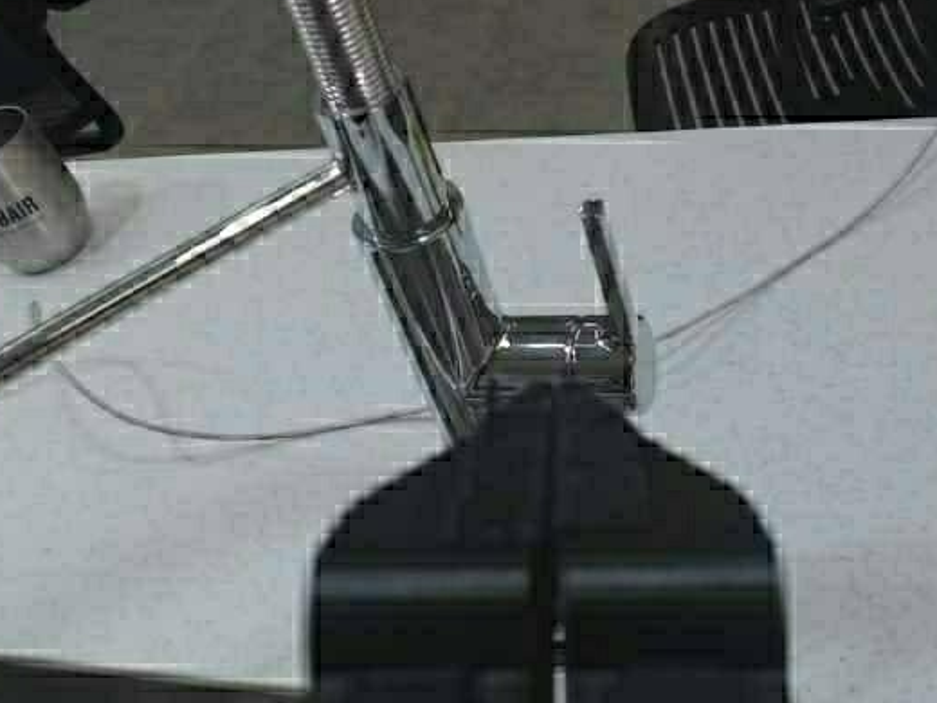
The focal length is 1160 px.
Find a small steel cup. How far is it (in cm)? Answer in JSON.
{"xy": [33, 220], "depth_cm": 81.8}
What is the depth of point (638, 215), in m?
0.758
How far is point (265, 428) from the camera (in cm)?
67.5
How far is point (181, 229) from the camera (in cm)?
84.4
